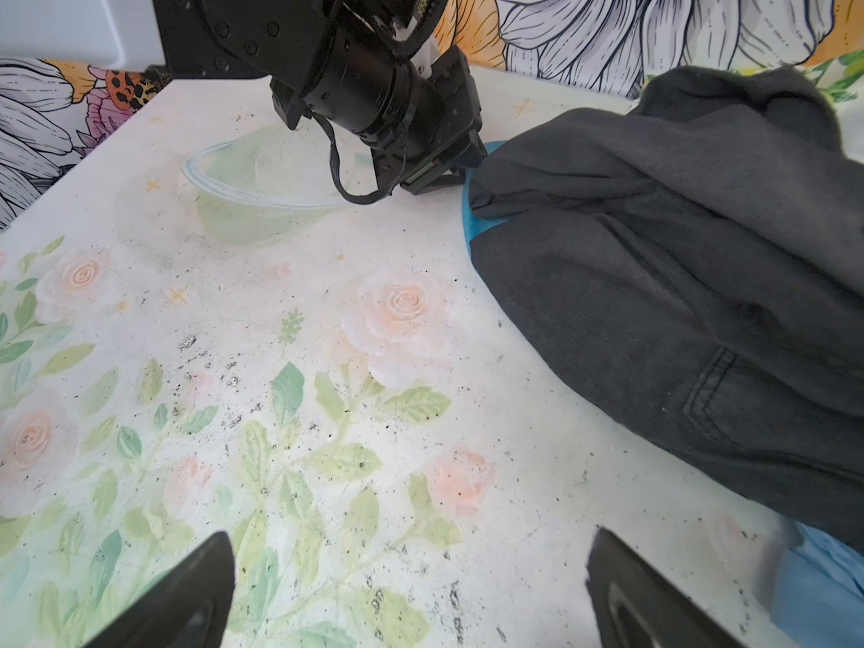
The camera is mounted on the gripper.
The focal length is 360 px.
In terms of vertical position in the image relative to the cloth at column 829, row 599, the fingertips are further up.
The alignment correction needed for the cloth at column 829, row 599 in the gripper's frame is 0.222 m right and 0.110 m down.
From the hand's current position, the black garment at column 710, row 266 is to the right.
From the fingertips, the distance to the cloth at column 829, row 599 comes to 0.252 m.
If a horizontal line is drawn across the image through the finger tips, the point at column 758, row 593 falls below it.
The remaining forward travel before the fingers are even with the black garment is 0.133 m.
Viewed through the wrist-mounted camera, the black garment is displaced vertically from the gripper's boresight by 0.033 m up.
